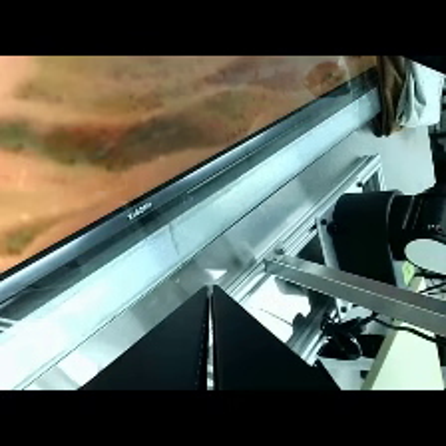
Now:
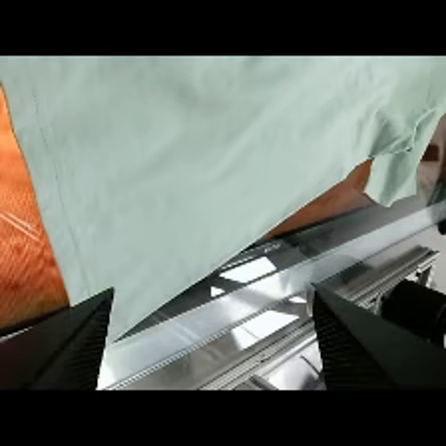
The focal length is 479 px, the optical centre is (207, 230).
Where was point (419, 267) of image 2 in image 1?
[359, 177]
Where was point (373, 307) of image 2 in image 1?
[317, 234]
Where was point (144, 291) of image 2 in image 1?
out of view
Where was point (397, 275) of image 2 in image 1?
[334, 194]
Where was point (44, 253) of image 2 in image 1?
out of view
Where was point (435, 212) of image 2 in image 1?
[352, 114]
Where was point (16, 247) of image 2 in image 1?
out of view
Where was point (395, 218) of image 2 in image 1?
[300, 133]
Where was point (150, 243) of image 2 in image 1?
out of view
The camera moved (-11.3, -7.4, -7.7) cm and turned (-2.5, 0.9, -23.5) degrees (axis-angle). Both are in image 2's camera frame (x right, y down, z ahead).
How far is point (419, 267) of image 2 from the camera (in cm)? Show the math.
In image 1: (359, 177)
Lens distortion: small
Without the rotation = (359, 177) rotated by (2.5, -0.9, 23.5) degrees = (364, 220)
Shift in x = 364 - 419 = -55 px
Pixels from centre = 364 - 207 = 157 px
Depth = (focal length * move right - pixels from centre * move ahead) / shift = (479 * (-11.3) - 157 * (-7.7)) / (-55) = (-5412.7 - (-1208.9)) / (-55) = -4203.8 / (-55) = 76.4 cm
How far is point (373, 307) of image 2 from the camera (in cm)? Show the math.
In image 1: (317, 234)
Lens distortion: small
Without the rotation = (317, 234) rotated by (2.5, -0.9, 23.5) degrees = (303, 256)
Shift in x = 303 - 373 = -70 px
Pixels from centre = 303 - 207 = 96 px
Depth = (focal length * move right - pixels from centre * move ahead) / shift = (479 * (-11.3) - 96 * (-7.7)) / (-70) = (-5412.7 - (-739.2)) / (-70) = -4673.5 / (-70) = 66.8 cm
